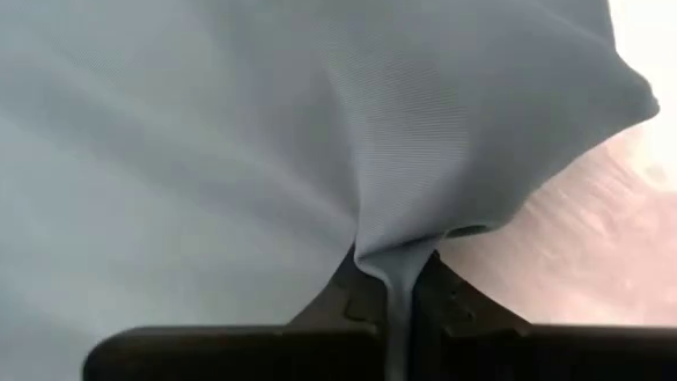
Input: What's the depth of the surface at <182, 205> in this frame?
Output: 14.0 centimeters.
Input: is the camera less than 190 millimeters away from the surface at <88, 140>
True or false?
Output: True.
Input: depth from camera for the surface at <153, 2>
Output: 13.8 centimeters.
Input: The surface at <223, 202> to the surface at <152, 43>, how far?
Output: 6.5 centimeters.
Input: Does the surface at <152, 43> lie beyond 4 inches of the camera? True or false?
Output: True.
